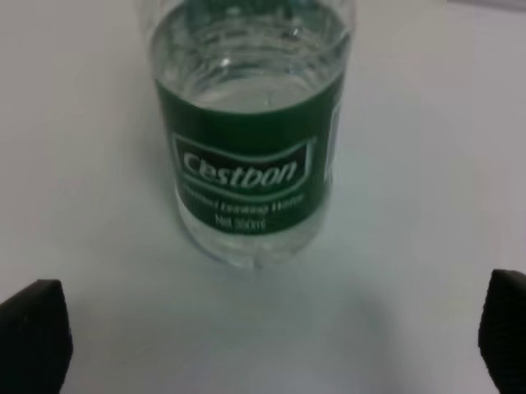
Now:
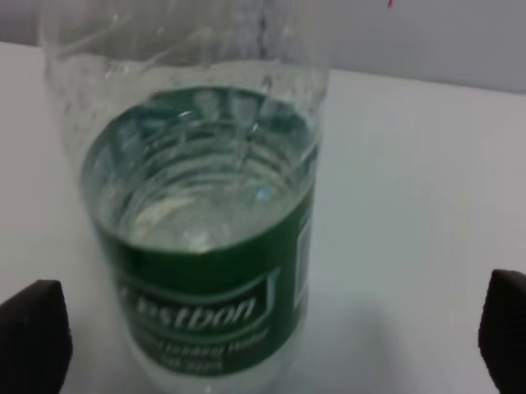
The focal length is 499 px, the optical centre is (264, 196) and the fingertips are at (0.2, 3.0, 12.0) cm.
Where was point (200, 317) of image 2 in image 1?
[251, 176]
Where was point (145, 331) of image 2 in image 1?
[203, 194]
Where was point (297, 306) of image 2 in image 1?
[325, 181]
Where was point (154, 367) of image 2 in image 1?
[206, 229]
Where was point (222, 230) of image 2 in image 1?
[271, 100]
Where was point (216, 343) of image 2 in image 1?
[262, 202]
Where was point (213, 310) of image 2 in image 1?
[261, 171]
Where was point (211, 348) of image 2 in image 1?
[257, 207]
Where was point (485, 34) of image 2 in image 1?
out of view
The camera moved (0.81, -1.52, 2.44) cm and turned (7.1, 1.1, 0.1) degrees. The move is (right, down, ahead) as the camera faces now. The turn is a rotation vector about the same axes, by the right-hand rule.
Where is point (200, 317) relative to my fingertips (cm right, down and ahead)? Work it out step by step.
Same point in image 1: (251, 176)
Lens distortion: small
Corrected for the turn = (251, 176) rotated by (-7.1, -1.1, -0.1) degrees = (241, 238)
Shift in y = 238 - 317 = -79 px
Pixels from centre = 238 - 196 = 42 px
Depth = (focal length · move down - pixels from centre · move ahead) / shift = (499 · (-1.52) - 42 · 2.44) / (-79) = (-758.48 - 102.48) / (-79) = -860.96 / (-79) = 10.9 cm
Right of the camera = (x - centre x) · depth / focal length = (200 - 264) · 10.9 / 499 = -1.4 cm
Down from the camera = (y - centre y) · depth / focal length = (317 - 196) · 10.9 / 499 = 2.6 cm
From the fingertips = (right, down, depth) - fingertips = (-1.4, 2.6, 10.9) - (0.2, 3.0, 12.0) = (-1.6, -0.4, -1.1) cm
Would closing now pinch that exact spot? yes
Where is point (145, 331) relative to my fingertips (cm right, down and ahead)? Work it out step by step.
Same point in image 1: (203, 194)
Lens distortion: small
Corrected for the turn = (203, 194) rotated by (-7.1, -1.1, -0.1) degrees = (193, 256)
Shift in y = 256 - 331 = -75 px
Pixels from centre = 256 - 196 = 60 px
Depth = (focal length · move down - pixels from centre · move ahead) / shift = (499 · (-1.52) - 60 · 2.44) / (-75) = (-758.48 - 146.4) / (-75) = -904.88 / (-75) = 12.1 cm
Right of the camera = (x - centre x) · depth / focal length = (145 - 264) · 12.1 / 499 = -2.9 cm
Down from the camera = (y - centre y) · depth / focal length = (331 - 196) · 12.1 / 499 = 3.3 cm
From the fingertips = (right, down, depth) - fingertips = (-2.9, 3.3, 12.1) - (0.2, 3.0, 12.0) = (-3.1, 0.3, 0.1) cm
Would closing now pinch that exact spot? maybe
